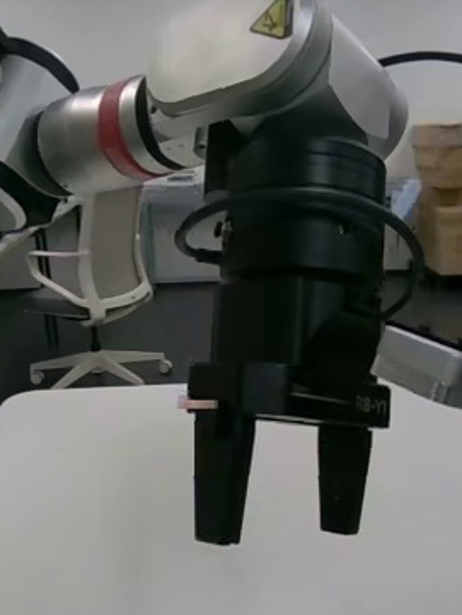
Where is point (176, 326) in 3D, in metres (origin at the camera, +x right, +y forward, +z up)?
(-0.347, 4.290, -0.125)

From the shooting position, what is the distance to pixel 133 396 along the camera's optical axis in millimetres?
1101

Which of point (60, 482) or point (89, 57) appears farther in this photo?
point (89, 57)

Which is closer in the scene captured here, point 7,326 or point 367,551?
point 367,551

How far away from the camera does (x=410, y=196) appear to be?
5.30 meters

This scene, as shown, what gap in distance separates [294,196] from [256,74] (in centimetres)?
5.8

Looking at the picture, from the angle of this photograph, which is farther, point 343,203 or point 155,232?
point 155,232

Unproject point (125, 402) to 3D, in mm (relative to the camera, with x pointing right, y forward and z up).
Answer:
(-170, 1075, -155)

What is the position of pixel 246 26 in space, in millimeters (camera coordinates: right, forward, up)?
(7, 326, 131)

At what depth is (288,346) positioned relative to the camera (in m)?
0.30

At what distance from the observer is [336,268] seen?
0.31m

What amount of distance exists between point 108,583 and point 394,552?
0.919ft

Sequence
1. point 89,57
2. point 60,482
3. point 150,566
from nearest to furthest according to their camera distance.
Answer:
point 150,566
point 60,482
point 89,57

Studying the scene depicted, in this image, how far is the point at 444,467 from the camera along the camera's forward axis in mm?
814

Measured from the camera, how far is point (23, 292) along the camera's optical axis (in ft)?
16.36

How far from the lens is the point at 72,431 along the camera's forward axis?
966mm

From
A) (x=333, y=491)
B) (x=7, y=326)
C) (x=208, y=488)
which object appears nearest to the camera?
(x=208, y=488)

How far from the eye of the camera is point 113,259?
3.17 m

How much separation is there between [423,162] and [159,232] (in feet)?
6.92

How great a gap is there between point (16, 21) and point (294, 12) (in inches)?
215.97

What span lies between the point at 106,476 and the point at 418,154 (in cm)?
495.9

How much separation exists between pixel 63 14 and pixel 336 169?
544.3 centimetres

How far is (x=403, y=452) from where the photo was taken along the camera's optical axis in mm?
861
